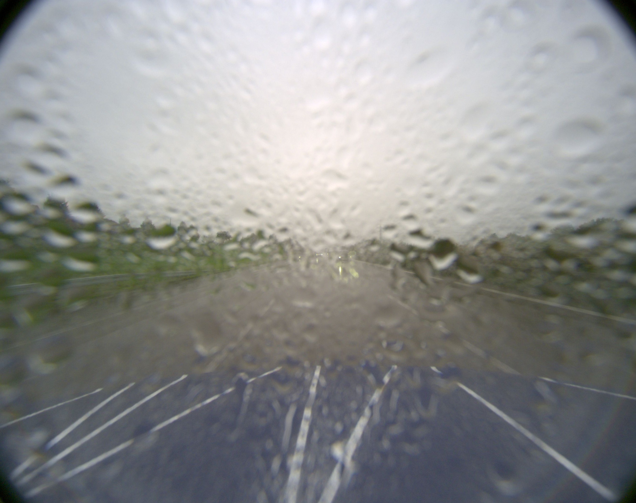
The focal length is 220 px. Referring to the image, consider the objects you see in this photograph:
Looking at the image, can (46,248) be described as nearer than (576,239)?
No

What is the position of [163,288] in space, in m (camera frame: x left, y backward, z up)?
(8.41, -12.01, -1.87)

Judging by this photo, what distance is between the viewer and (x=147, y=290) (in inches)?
430

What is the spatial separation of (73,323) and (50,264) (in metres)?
19.7

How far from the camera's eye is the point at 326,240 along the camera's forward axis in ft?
9.73

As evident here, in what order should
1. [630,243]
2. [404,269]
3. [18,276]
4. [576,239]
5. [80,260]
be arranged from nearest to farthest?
[630,243], [576,239], [18,276], [404,269], [80,260]

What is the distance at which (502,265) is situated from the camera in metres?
10.6

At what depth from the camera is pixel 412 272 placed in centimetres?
1512

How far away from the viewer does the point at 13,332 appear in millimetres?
5109

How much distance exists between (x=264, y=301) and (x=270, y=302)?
22 centimetres

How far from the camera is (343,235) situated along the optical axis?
3421 millimetres

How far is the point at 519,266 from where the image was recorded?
8973 millimetres

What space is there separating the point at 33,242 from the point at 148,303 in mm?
30380

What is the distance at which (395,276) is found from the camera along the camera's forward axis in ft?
44.3

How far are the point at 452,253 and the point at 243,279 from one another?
12.9 m

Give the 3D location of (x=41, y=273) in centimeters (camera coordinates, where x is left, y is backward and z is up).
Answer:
(1505, -1209, -107)

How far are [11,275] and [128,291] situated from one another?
633 cm

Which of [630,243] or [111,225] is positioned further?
[111,225]

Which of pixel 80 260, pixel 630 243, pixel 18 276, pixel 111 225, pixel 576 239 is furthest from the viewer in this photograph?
pixel 111 225

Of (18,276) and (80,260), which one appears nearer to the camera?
(18,276)

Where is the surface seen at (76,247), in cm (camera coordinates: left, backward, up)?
(3102, -2850, 81)

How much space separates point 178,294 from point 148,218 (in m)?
46.9

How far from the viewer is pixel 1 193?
25.1 metres
